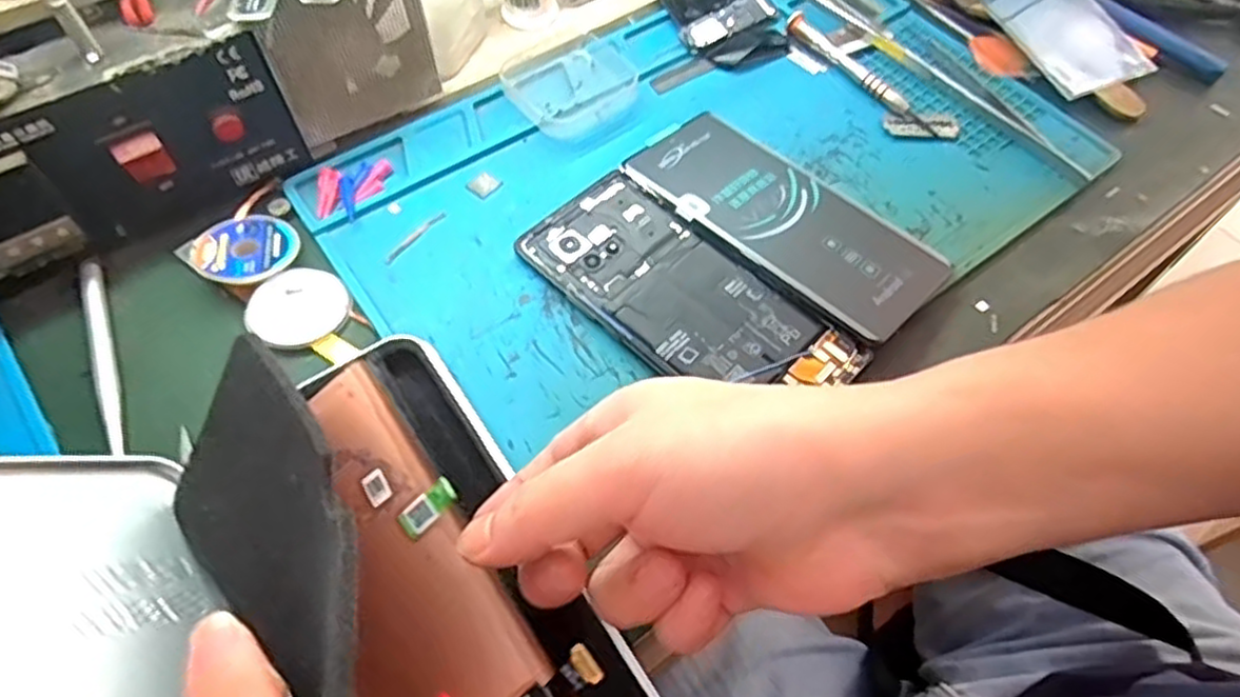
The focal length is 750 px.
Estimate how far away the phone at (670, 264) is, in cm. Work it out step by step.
Opposite edges: (576, 196), (839, 383)
Actual size across the view ≈ 15.0 cm
Apparent size = √((839 − 576)² + (383 − 196)²) = 323 px
Depth = focal length × actual size / apparent size = 750 × 15.0 / 323 = 34.8 cm
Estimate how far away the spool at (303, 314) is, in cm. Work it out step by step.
Opposite edges: (244, 310), (351, 310)
Actual size across the view ≈ 4.9 cm
Apparent size = 351 − 244 = 107 px
Depth = focal length × actual size / apparent size = 750 × 4.9 / 107 = 34.3 cm
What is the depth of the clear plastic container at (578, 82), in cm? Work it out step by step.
Opposite edges: (520, 112), (636, 68)
Actual size across the view ≈ 7.0 cm
Apparent size = √((636 − 520)² + (112 − 68)²) = 124 px
Depth = focal length × actual size / apparent size = 750 × 7.0 / 124 = 42.3 cm
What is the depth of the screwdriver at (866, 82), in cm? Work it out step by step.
Opposite edges: (786, 22), (937, 137)
Actual size across the view ≈ 11.1 cm
Apparent size = √((937 − 786)² + (137 − 22)²) = 190 px
Depth = focal length × actual size / apparent size = 750 × 11.1 / 190 = 43.8 cm
